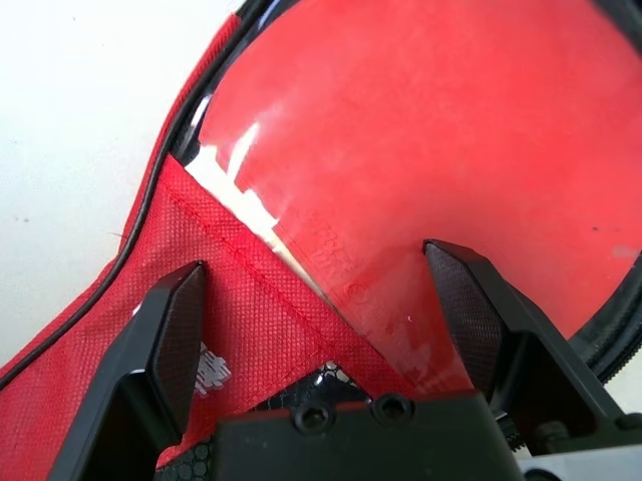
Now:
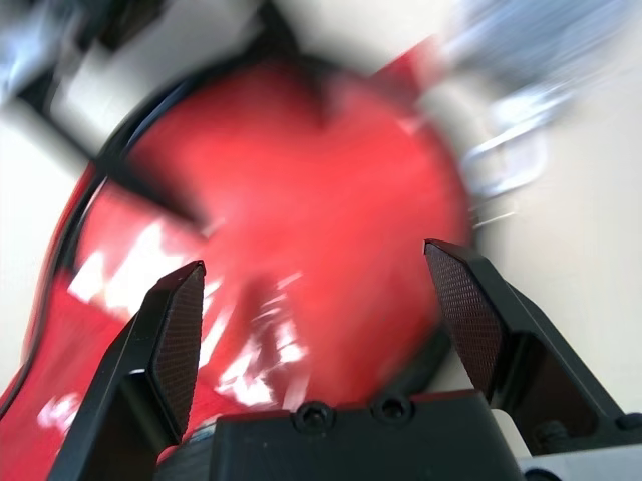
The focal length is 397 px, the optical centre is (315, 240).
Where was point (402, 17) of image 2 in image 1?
out of view
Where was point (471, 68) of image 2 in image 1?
out of view
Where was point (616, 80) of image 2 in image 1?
out of view
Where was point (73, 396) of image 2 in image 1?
hidden
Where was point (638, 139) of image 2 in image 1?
out of view
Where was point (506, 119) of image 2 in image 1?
out of view
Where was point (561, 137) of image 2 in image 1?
out of view
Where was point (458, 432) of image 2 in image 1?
on the gripper
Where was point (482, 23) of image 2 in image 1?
out of view
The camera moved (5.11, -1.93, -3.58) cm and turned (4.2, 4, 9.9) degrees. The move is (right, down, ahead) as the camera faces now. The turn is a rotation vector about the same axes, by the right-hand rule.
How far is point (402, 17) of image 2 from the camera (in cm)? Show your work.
Match in image 1: out of view, so can't triangulate
Estimated depth ≈ 20.5 cm
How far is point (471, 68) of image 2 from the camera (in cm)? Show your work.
Match in image 1: out of view, so can't triangulate
Estimated depth ≈ 20.2 cm
